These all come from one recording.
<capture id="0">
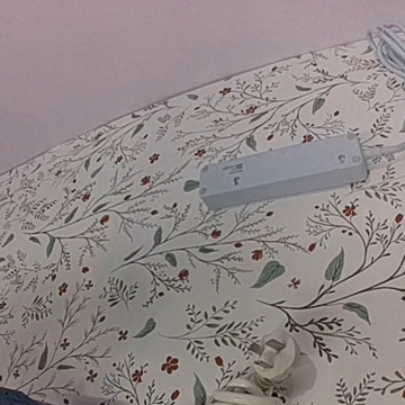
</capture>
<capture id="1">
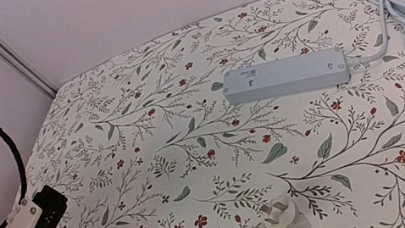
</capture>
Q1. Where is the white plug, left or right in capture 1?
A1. right

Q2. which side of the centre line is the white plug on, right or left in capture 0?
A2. right

